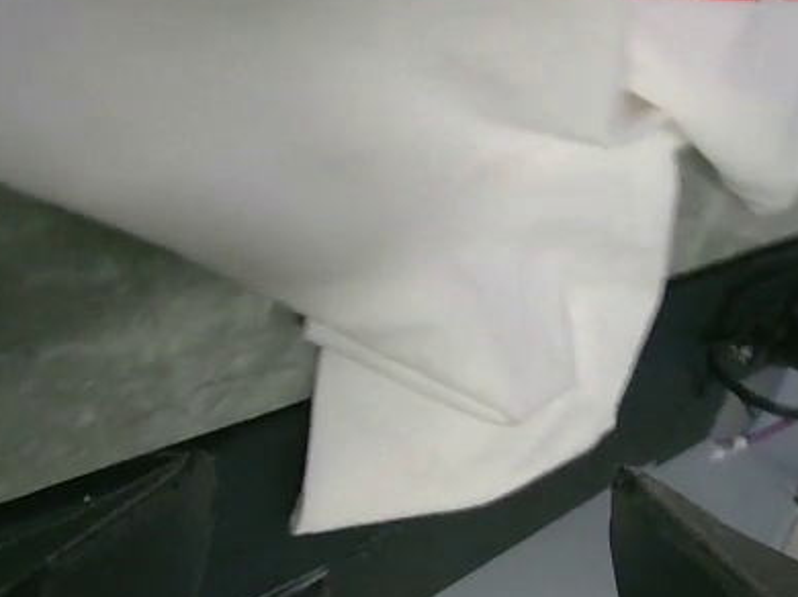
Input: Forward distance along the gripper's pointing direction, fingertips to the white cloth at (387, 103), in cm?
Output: Around 10.8 cm.
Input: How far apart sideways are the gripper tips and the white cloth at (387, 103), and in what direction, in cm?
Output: 0.9 cm to the left.
